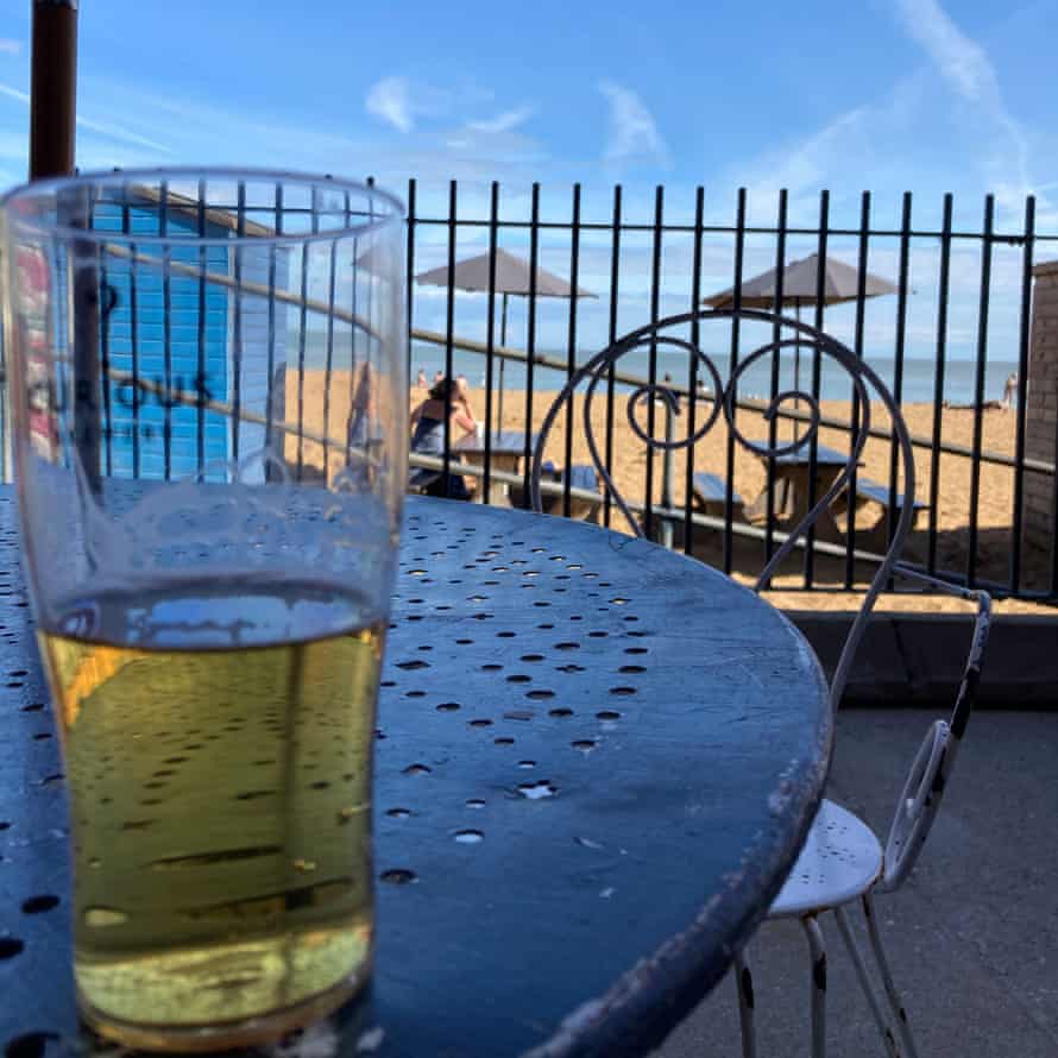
Tell me the width of the decorative scrollwork on chair at (759, 448) in the real world. 1.2 ft wide.
Can you tell how far the decorative scrollwork on chair at (759, 448) is from the camera? Roughly 6.4 ft.
